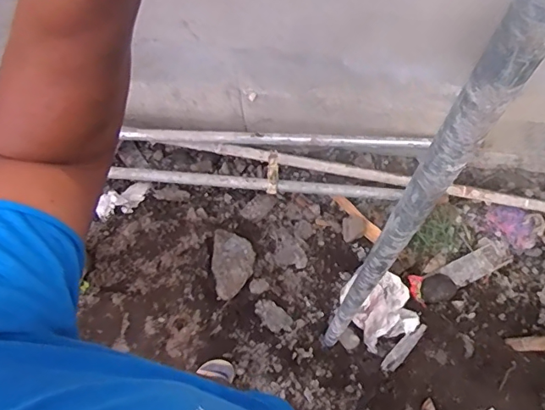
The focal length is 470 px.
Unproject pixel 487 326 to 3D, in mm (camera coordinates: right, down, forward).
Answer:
(817, 462, 1801)

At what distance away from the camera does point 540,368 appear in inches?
66.17

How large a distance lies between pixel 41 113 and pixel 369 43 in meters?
1.418

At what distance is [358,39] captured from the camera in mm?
1556

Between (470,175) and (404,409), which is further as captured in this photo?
(470,175)

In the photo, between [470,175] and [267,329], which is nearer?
[267,329]

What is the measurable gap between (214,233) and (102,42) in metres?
1.515

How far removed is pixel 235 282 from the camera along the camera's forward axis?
5.390 ft

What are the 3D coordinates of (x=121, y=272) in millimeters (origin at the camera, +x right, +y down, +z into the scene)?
(-512, 228, 1604)

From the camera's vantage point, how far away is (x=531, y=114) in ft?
5.768

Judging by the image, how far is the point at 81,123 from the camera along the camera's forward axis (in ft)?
1.036

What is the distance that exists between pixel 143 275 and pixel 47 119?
1.361m

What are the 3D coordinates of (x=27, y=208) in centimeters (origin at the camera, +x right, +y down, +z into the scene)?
(-16.5, 0.3, 31.8)

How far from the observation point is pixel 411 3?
1419mm

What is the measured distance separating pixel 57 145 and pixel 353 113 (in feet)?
5.344

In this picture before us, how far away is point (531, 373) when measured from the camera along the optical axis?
1678 mm

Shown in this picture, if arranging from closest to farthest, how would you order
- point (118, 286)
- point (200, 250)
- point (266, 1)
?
1. point (266, 1)
2. point (118, 286)
3. point (200, 250)

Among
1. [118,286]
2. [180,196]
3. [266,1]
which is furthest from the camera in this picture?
[180,196]

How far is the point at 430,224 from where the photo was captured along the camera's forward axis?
80.09 inches

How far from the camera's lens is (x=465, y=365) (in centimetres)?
169.1

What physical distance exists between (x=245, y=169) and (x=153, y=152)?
0.407 m

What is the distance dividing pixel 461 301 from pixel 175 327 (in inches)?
43.38

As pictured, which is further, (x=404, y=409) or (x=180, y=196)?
(x=180, y=196)
